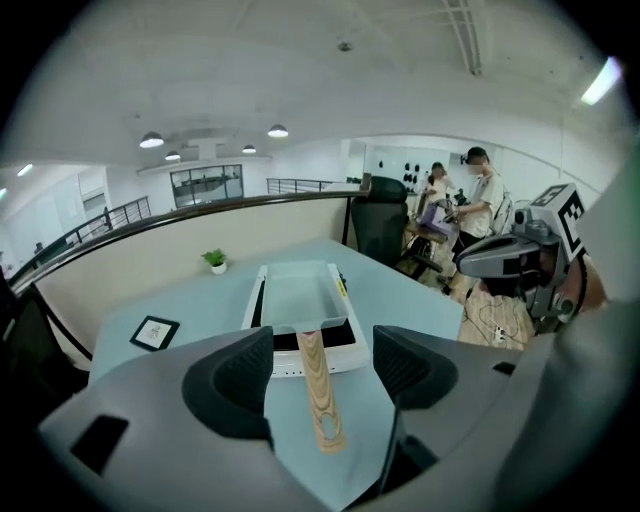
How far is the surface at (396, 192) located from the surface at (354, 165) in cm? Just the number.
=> 449.3
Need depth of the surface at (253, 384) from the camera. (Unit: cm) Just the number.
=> 6.3
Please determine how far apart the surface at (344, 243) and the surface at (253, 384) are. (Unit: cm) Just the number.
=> 113.5
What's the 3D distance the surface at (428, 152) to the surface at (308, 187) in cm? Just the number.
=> 399.5
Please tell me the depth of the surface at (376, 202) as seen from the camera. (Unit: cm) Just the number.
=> 95.9
